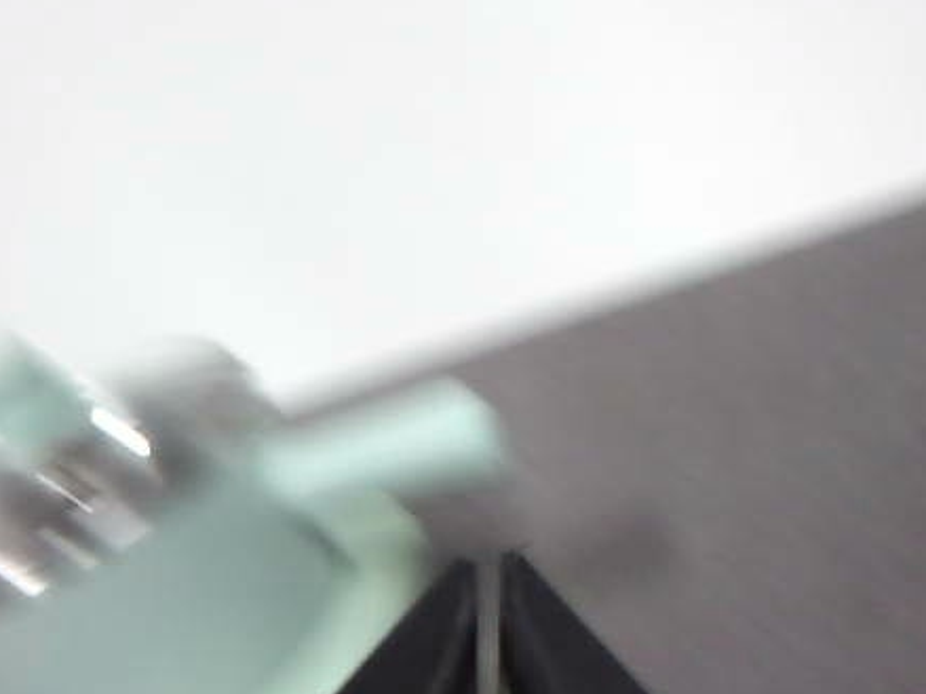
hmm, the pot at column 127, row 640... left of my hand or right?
left
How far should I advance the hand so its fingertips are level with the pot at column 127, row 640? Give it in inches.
roughly 5.8 in
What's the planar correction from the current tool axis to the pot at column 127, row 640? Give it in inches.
4.5 in left; 4.8 in down
